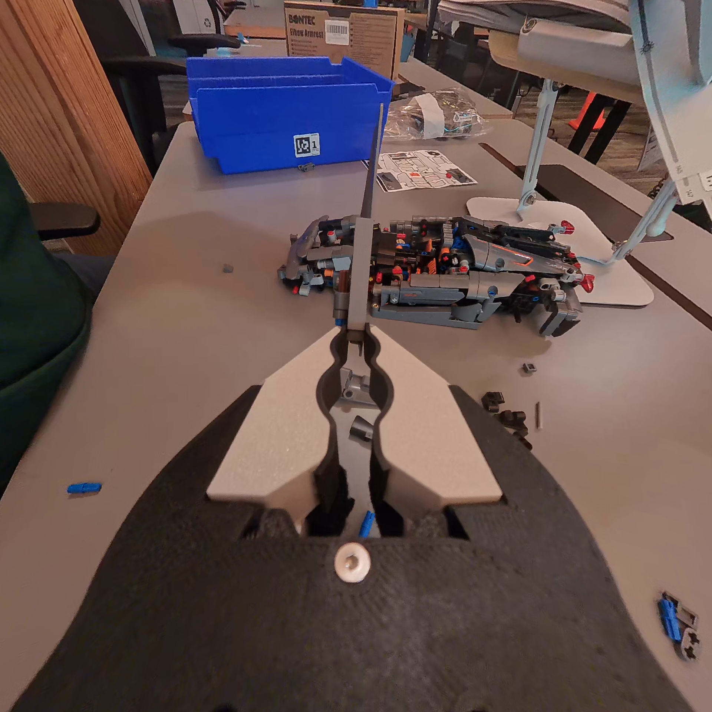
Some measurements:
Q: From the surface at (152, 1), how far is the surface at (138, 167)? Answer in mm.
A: 5719 millimeters
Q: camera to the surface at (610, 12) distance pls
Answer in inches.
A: 8.8 inches
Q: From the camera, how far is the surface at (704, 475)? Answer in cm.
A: 20.5 centimeters
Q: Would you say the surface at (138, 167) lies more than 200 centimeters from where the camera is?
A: no
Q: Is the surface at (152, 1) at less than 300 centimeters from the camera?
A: no
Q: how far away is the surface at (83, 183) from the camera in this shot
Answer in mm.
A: 576 millimeters
